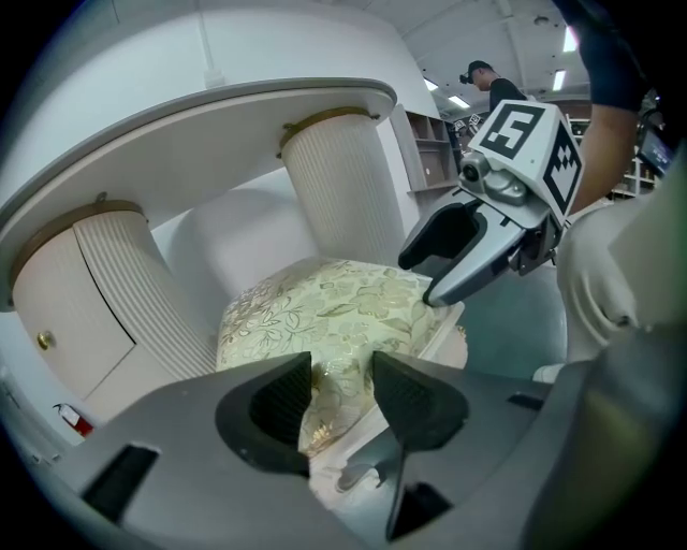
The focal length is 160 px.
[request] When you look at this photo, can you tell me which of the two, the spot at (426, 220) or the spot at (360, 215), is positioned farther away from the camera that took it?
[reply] The spot at (360, 215).
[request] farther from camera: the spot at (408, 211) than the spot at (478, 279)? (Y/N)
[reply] Y.
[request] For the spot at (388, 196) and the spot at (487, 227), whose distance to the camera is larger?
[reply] The spot at (388, 196).
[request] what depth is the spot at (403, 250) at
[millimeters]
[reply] 181 mm.
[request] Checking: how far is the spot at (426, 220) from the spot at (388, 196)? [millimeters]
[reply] 263 mm.
